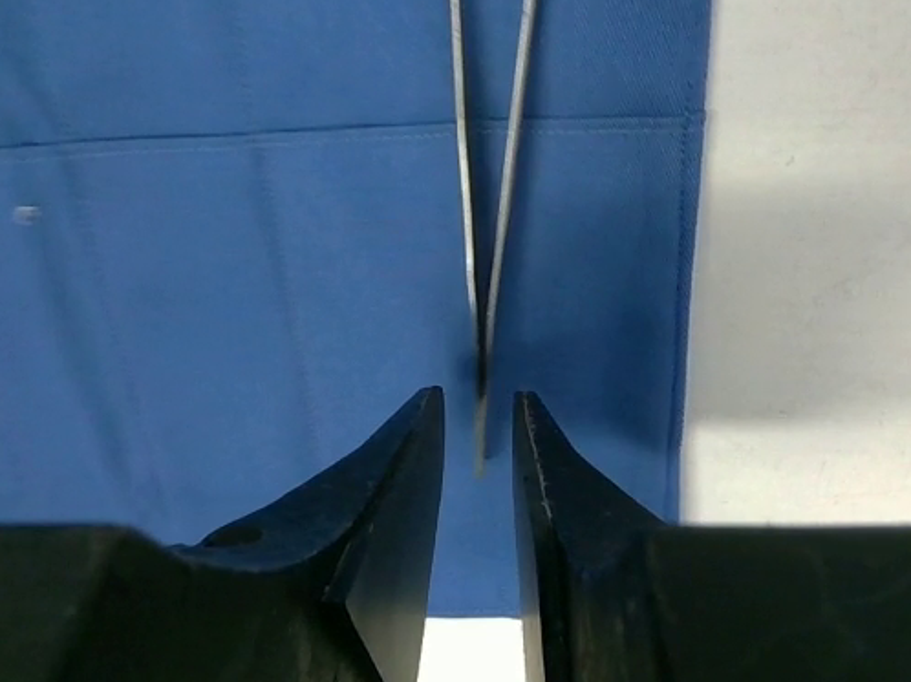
If the hand keeps moving straight where it points, how far until the fingertips are level with the cloth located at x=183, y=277 in centimetres? Number only. Answer: 2.7
Is the gripper pointing at the cloth tightly enough, meaning within 3 centimeters? Answer yes or no. Answer: no
